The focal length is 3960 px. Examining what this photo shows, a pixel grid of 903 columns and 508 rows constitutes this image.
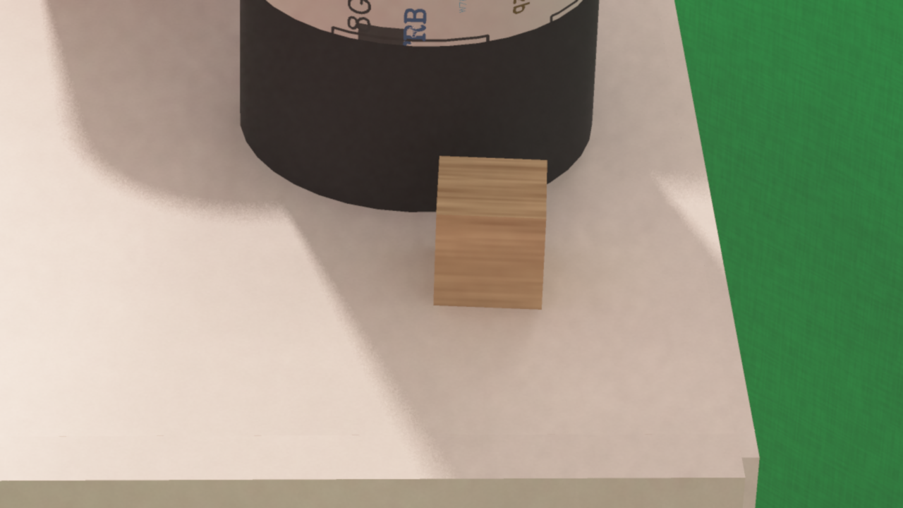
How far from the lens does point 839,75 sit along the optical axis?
1.418m

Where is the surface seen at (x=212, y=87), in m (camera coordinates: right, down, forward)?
(-0.052, -0.036, 0.860)

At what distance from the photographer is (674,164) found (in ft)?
2.754

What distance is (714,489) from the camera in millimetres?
748

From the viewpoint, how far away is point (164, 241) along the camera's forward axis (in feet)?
2.654

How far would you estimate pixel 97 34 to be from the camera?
2.880ft

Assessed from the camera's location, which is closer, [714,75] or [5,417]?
[5,417]

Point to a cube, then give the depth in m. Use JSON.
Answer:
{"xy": [490, 233], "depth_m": 0.783}

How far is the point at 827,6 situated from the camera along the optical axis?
1.409 meters

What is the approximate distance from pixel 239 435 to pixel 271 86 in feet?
0.321

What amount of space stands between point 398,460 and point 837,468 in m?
0.770

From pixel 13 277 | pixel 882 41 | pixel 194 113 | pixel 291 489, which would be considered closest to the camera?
pixel 291 489

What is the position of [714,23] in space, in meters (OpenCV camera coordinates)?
(0.097, -0.085, 1.453)

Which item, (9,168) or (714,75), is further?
(714,75)

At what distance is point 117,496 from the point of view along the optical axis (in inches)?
29.22

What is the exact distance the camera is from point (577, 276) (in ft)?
2.633

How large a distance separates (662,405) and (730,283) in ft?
2.424

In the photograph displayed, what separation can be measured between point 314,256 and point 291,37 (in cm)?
4.5
